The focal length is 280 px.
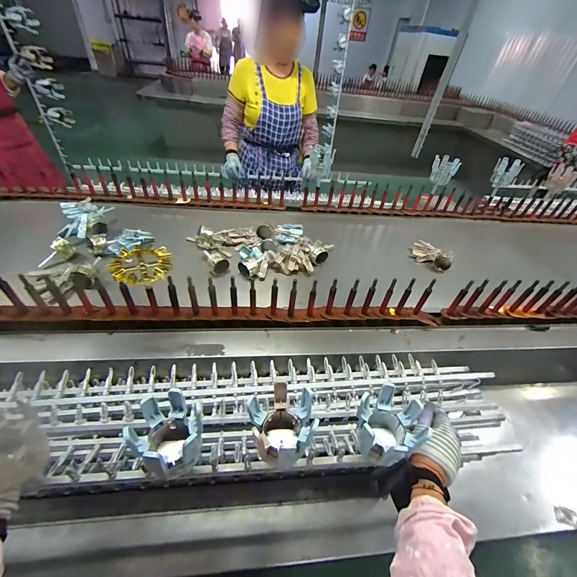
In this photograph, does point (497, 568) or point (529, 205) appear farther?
point (529, 205)

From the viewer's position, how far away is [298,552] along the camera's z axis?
621 mm

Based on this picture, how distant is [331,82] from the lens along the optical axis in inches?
81.79

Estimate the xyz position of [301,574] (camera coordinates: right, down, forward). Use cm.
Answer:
(5.0, 108.8, 106.1)

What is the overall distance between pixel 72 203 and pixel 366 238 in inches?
49.54

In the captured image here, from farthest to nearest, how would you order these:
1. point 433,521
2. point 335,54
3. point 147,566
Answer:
1. point 335,54
2. point 147,566
3. point 433,521

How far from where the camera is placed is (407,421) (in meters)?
0.444

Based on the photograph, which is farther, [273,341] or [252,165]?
[252,165]

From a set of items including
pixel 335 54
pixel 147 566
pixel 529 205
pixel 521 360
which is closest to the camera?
pixel 147 566

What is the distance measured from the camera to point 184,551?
59.8 centimetres

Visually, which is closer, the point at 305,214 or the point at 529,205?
the point at 305,214

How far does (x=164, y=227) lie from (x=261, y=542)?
1.101 metres

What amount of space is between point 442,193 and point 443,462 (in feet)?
3.923

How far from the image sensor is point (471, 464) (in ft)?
2.417

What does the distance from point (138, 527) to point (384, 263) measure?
50.61 inches

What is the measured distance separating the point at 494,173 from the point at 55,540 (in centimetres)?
186.2

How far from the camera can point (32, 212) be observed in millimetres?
1136

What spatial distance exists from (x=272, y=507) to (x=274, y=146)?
5.102 ft

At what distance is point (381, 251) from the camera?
1.371 m

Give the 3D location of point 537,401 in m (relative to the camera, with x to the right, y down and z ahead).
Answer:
(0.825, 0.376, 0.924)

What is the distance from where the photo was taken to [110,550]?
0.585m

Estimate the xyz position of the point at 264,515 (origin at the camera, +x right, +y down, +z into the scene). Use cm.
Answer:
(-5.5, 51.6, 63.4)

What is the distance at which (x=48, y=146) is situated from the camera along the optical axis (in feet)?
6.260
